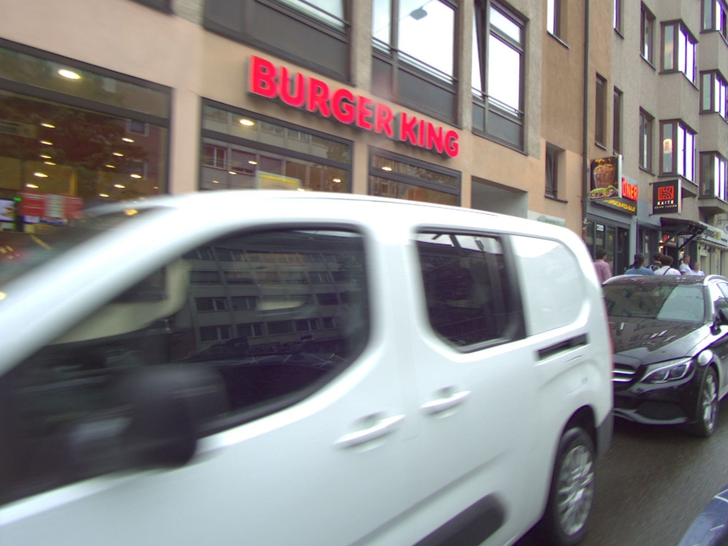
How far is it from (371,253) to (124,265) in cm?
75

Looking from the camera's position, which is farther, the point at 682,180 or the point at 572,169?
the point at 682,180

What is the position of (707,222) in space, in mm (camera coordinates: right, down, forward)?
(13774, -1971, 18546)

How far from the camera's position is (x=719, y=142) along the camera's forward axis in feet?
60.2

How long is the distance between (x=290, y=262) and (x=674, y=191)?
1620cm

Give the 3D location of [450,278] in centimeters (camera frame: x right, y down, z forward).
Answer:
(41, 2, 220)

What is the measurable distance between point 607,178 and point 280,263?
1176 cm

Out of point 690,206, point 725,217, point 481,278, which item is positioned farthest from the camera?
point 725,217

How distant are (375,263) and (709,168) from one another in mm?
24662

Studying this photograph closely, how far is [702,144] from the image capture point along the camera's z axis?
60.7 feet

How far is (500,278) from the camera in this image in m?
2.07

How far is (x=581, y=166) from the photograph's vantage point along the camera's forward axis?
11.2 m

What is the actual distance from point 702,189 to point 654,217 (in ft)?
19.6

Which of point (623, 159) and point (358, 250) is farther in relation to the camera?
point (623, 159)

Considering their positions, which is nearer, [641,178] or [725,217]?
[641,178]

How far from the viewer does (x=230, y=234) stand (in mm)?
1213

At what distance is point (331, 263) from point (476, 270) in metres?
0.89

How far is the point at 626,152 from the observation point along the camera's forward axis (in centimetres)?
1318

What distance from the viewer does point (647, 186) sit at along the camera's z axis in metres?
14.3

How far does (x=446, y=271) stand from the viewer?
1865 mm

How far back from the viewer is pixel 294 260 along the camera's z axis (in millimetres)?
1424

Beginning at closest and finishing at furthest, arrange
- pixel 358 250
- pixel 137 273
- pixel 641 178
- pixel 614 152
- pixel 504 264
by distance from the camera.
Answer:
pixel 137 273
pixel 358 250
pixel 504 264
pixel 614 152
pixel 641 178

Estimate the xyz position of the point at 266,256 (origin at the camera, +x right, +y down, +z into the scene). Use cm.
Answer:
(-27, -4, 127)
